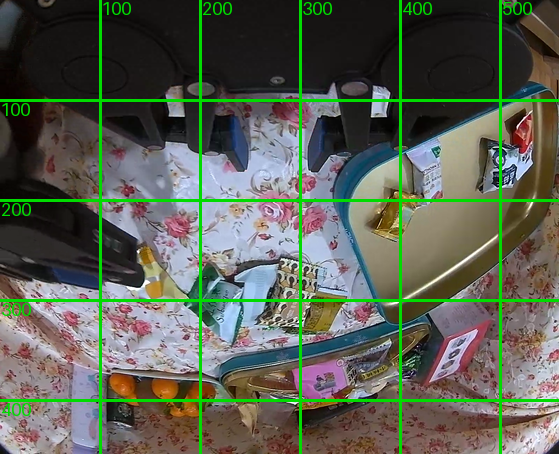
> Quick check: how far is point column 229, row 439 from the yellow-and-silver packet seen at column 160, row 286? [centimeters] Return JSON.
{"estimate_cm": 32.9}
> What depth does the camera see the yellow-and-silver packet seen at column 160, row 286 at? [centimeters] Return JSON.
{"estimate_cm": 21.5}
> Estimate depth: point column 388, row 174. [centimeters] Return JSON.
{"estimate_cm": 20.6}
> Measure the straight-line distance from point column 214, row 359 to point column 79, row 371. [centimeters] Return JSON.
{"estimate_cm": 24.7}
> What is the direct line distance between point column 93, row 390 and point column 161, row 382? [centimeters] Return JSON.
{"estimate_cm": 13.3}
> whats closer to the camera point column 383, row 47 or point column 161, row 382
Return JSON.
{"estimate": "point column 383, row 47"}
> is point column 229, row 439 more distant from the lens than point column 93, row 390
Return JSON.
{"estimate": true}
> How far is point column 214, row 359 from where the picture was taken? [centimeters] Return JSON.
{"estimate_cm": 30.1}
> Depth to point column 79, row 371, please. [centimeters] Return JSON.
{"estimate_cm": 28.2}
